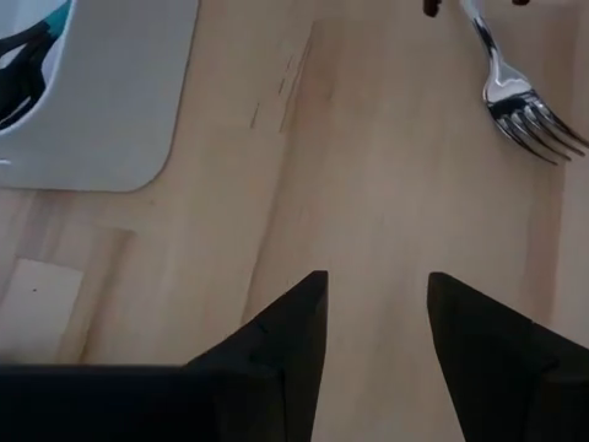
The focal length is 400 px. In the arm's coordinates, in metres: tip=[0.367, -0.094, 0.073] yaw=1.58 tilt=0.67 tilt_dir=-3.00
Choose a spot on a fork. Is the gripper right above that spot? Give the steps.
Fork: at (523, 103)
Going straight down, the gripper lands at: (388, 318)
Offset right in the picture ≈ 0.070 m
Offset up in the picture ≈ 0.101 m
Picture right, in the arm's axes = (cos(yaw), sin(yaw)) = (cos(1.58), sin(1.58)) = (-0.009, 1.000)
Picture up, in the arm's axes = (-sin(yaw), cos(yaw)) = (-1.000, -0.009)
Move = offset right × picture right + offset up × picture up = 0.070 × (-0.009, 1.000) + 0.101 × (-1.000, -0.009) = (-0.102, 0.069) m
Target = tip + move = (0.367, -0.094) + (-0.102, 0.069) = (0.265, -0.025) m
Length of the move = √((-0.102)² + 0.069²) = 0.123 m
Lined up (within 0.02 m)? 0.123 ≥ 0.02, so no
